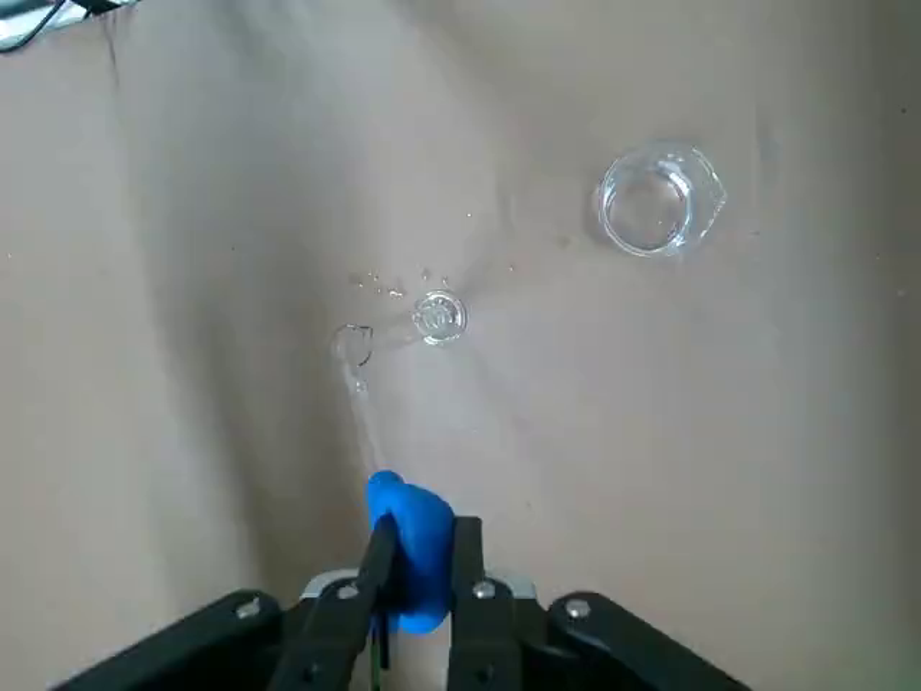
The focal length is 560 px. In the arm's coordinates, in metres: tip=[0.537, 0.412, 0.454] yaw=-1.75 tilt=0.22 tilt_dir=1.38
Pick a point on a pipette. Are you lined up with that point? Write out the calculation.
Pipette: pixel (406, 526)
Where the gripper would land: (431, 543)
Error right in the picture ≈ -0.002 m
Error up in the picture ≈ 0.011 m
Picture right, in the arm's axes = (cos(yaw), sin(yaw)) = (cos(-1.75), sin(-1.75)) = (-0.178, -0.984)
Picture up, in the arm's axes = (-sin(yaw), cos(yaw)) = (0.984, -0.178)
Move = error right × picture right + error up × picture up = -0.002 × (-0.178, -0.984) + 0.011 × (0.984, -0.178) = (0.011, 0.000) m
Goal = tip + move = (0.537, 0.412) + (0.011, 0.000) = (0.548, 0.412) m
Length of the move = √(0.011² + 0.000²) = 0.011 m
Lined up (within 0.02 m)? 0.011 < 0.02, so yes
